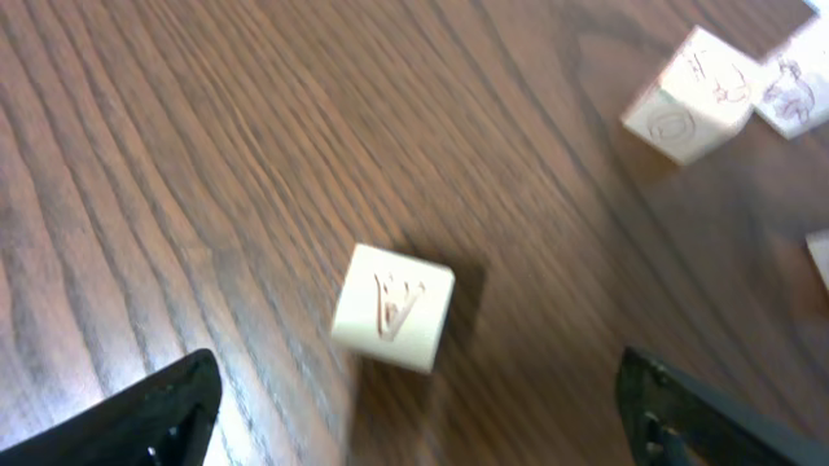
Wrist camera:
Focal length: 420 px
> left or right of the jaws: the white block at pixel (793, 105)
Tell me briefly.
right
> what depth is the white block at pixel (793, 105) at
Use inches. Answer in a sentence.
It's about 6.4 inches away.
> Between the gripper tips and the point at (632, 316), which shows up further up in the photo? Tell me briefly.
In the photo, the point at (632, 316) appears further up.
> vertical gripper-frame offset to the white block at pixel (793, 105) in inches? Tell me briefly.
1.9 inches up relative to the gripper axis.
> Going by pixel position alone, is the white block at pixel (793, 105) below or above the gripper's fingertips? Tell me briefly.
In the picture, the white block at pixel (793, 105) is above the gripper's fingertips.
